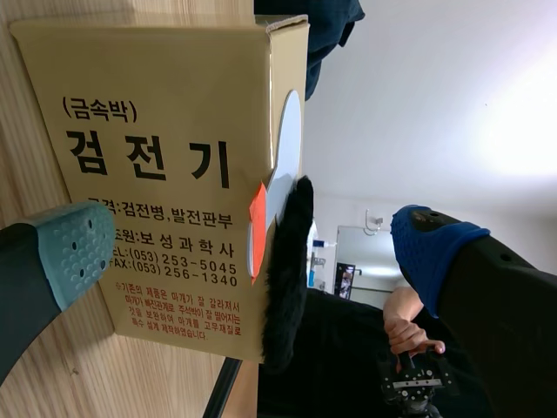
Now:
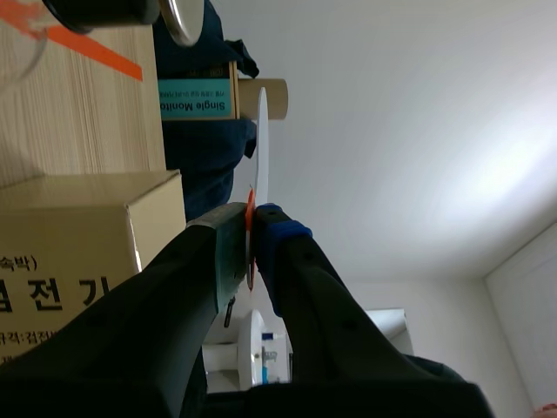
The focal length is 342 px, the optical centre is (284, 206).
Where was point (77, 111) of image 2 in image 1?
out of view
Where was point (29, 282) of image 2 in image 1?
[126, 138]
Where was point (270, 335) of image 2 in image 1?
[321, 243]
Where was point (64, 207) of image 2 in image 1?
[177, 28]
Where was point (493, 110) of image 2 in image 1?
out of view
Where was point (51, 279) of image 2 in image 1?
[154, 137]
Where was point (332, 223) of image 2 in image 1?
[408, 139]
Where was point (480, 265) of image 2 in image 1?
out of view
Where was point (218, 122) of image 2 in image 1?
out of view
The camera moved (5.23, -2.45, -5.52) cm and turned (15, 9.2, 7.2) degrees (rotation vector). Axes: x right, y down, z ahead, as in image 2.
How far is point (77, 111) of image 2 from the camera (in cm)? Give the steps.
Match in image 1: out of view, so can't triangulate
Depth by eye ≈ 31.9 cm
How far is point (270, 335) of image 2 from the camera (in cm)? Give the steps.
Match in image 1: (321, 243)
Lens distortion: small
Without the rotation = (321, 243) rotated by (-15, -9.2, -7.2) degrees = (277, 336)
Disparity in x = 277 - 270 = 7 px, too small to triangulate
Depth by eye ≈ 254.3 cm
